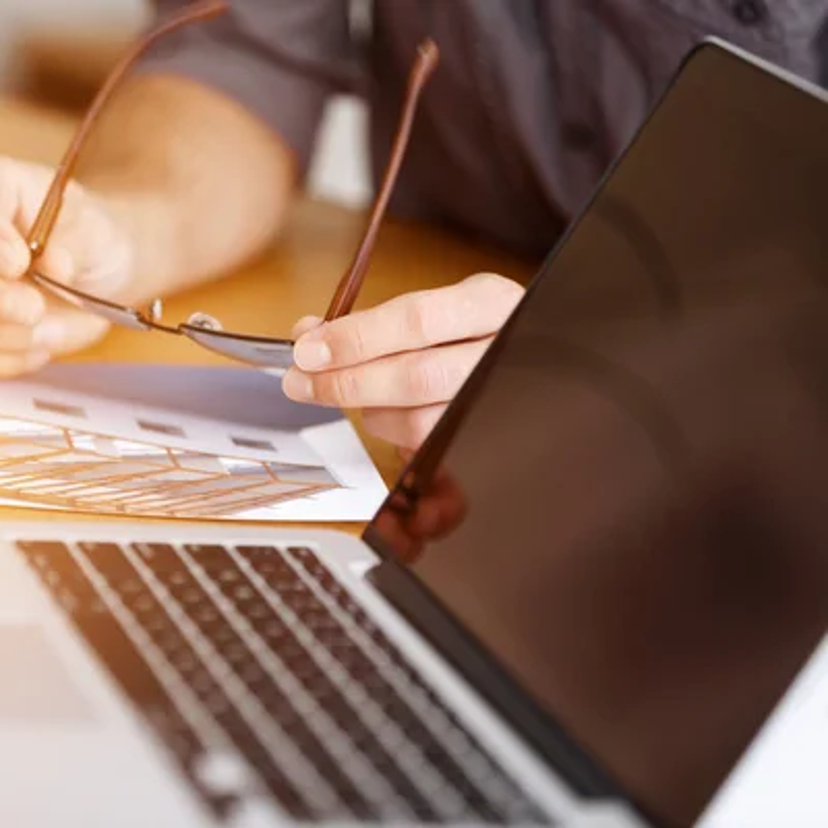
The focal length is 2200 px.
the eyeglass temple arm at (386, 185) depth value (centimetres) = 95.3
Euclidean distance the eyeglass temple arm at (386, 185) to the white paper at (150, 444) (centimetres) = 15.6
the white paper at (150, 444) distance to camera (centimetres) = 91.0
